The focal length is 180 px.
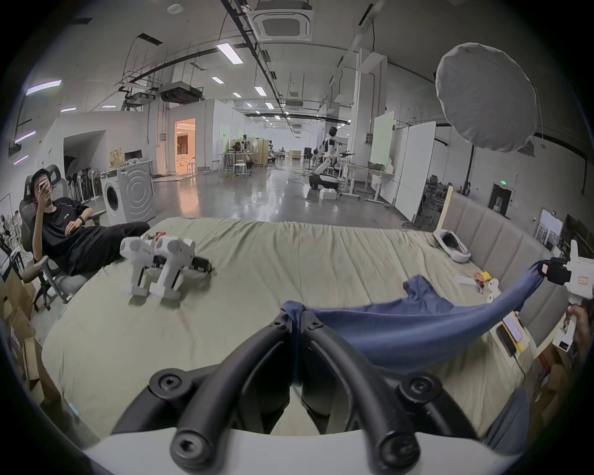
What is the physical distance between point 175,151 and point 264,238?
283.53 inches

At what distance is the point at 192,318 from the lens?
1.291 feet

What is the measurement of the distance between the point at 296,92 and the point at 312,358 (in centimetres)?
805.1

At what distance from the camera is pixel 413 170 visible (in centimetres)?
254.2

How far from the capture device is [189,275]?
54.2cm

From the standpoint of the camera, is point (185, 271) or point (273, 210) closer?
point (185, 271)

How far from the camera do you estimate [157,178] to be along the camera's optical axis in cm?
501.2

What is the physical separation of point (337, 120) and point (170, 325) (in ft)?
24.241

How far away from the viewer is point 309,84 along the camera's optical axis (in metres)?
5.134

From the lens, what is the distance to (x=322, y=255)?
72.9cm

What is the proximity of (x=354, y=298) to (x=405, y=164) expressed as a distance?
3.428 m

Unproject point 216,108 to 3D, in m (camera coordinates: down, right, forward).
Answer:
(-4.831, -2.981, 4.892)

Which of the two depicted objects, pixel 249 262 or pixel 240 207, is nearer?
pixel 249 262

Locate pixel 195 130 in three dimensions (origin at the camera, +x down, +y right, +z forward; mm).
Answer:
(-4106, -3818, 5116)

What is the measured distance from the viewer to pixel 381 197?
404.0cm

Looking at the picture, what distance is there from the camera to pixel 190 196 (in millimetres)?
3312

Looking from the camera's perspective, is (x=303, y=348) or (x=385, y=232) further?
(x=385, y=232)
